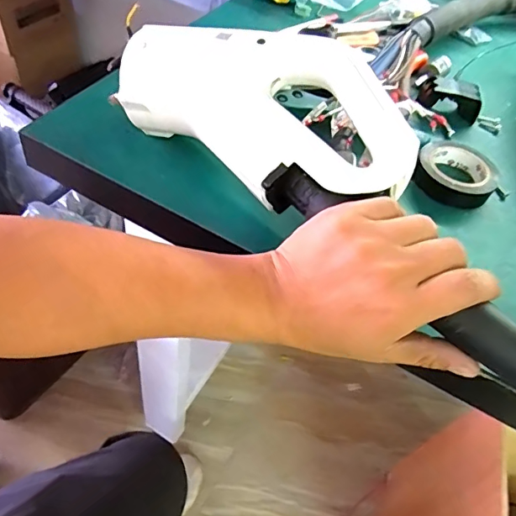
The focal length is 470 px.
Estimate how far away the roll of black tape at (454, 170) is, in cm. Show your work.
Edges: (413, 175), (497, 175)
Physical size ≈ 7.4 cm
Size in pixels = 497 - 413 = 84 px
Depth = focal length · physical size / size in pixels = 470 · 7.4 / 84 = 41.4 cm
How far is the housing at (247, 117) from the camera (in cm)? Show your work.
Edges: (124, 109), (414, 130)
Physical size ≈ 22.2 cm
Size in pixels = √((414 - 124)² + (130 - 109)²) = 291 px
Depth = focal length · physical size / size in pixels = 470 · 22.2 / 291 = 35.9 cm
